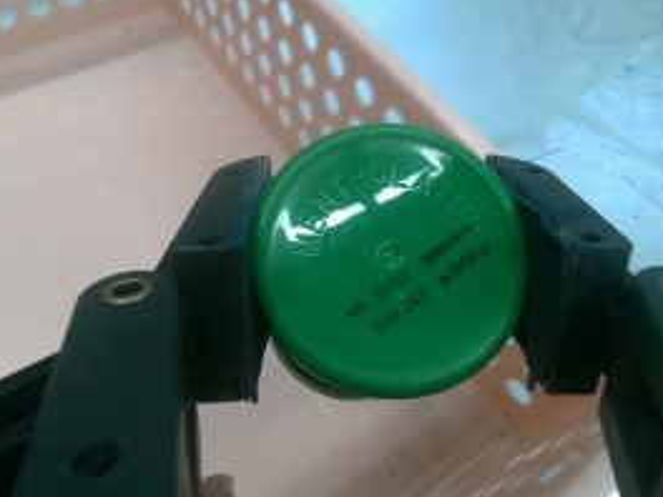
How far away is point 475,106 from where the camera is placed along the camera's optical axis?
0.26m

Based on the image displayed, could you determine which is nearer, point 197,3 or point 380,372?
point 380,372

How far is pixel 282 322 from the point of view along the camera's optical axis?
6.8 cm

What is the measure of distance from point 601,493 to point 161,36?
26.7 cm

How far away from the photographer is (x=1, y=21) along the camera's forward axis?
24.4 centimetres

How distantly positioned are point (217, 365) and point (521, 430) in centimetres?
13.0

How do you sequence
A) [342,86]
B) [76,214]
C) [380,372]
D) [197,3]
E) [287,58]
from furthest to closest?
1. [197,3]
2. [76,214]
3. [287,58]
4. [342,86]
5. [380,372]

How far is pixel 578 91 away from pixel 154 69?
206mm

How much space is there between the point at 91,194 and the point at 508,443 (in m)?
0.18

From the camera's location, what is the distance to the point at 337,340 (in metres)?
0.07

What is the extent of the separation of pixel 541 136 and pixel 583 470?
0.608 feet

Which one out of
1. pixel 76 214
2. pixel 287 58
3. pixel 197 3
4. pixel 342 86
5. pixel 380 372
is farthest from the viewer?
pixel 197 3

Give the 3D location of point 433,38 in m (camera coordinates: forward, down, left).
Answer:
(0.279, -0.109, -0.053)

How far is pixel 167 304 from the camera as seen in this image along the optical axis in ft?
0.21

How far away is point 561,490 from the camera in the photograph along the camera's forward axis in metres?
0.09

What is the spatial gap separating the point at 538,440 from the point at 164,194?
16.3 centimetres

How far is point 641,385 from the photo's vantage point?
0.197 feet

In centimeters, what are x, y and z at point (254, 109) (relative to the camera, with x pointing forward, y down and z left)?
(24.1, -6.2, 3.4)

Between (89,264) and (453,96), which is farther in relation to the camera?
(453,96)

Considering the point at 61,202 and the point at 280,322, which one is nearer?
the point at 280,322

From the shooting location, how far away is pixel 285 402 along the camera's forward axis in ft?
0.59

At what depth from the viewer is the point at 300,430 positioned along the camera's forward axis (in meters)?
0.18

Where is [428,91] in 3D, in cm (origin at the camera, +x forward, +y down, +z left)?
(14.3, -4.2, -2.6)
